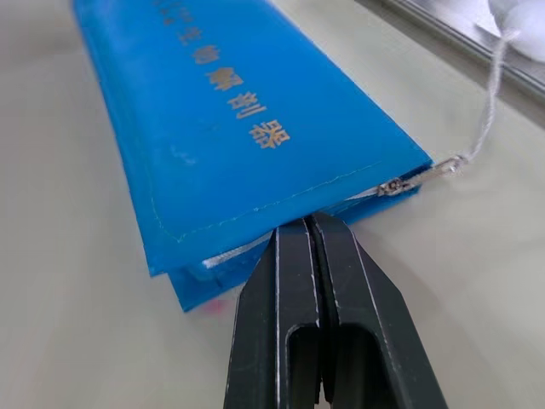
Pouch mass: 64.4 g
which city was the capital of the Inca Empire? Cusco
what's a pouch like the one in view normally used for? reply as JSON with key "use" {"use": "holding and carrying small items"}
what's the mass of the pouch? The pouch has a mass of 64.4 g.
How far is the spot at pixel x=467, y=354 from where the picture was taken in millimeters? 92
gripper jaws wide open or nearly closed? Nearly closed
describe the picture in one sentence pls A black two-fingered gripper is at the edge of a blue zippered pouch with metallic-coloured characters on it, lying on a pale surface with a white cord tied to its zip pull.
